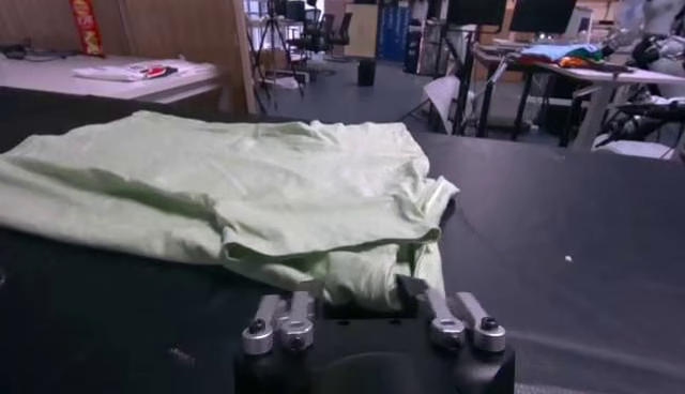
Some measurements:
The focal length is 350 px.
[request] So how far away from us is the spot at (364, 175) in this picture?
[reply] Approximately 43.5 centimetres.
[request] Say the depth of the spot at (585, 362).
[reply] Approximately 21.6 centimetres.
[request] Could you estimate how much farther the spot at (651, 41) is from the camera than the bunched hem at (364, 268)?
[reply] Approximately 177.7 centimetres.
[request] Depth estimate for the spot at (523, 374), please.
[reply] Approximately 20.9 centimetres.
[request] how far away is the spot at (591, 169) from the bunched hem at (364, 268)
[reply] Approximately 41.5 centimetres.
